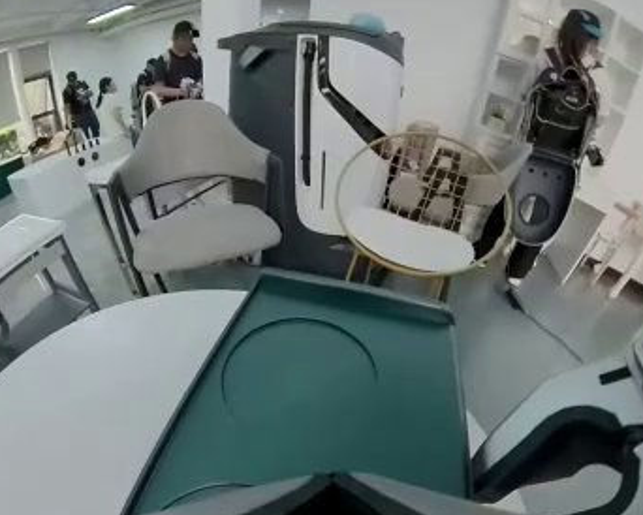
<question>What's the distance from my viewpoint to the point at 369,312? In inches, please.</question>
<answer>6.9 inches.</answer>
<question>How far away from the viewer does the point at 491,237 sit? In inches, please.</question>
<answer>58.5 inches.</answer>
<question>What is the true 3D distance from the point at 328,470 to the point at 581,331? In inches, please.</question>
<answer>79.3 inches.</answer>
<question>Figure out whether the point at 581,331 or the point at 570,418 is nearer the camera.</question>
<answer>The point at 570,418.</answer>
